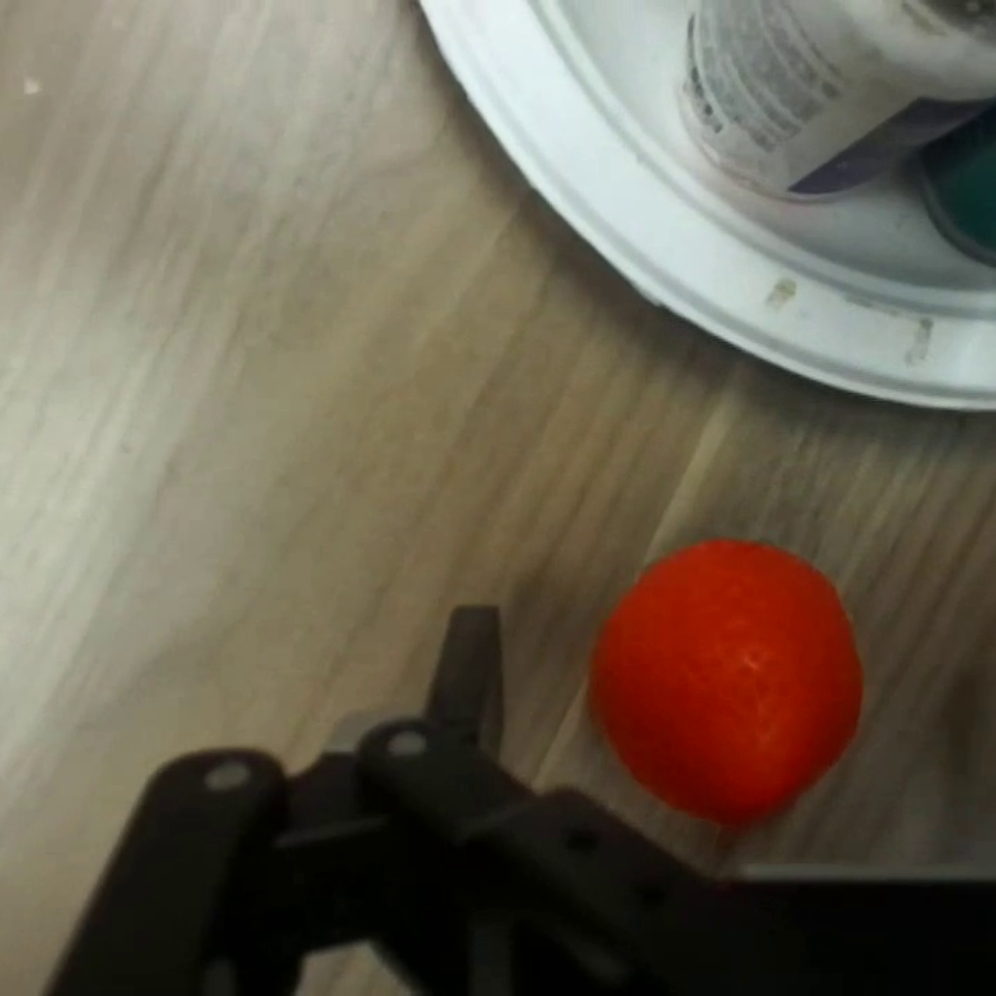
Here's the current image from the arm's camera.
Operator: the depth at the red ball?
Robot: The distance between the lens and the red ball is 14.6 cm.
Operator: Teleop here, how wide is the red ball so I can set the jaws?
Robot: A gripper closing on the red ball needs an opening of about 4.0 cm.
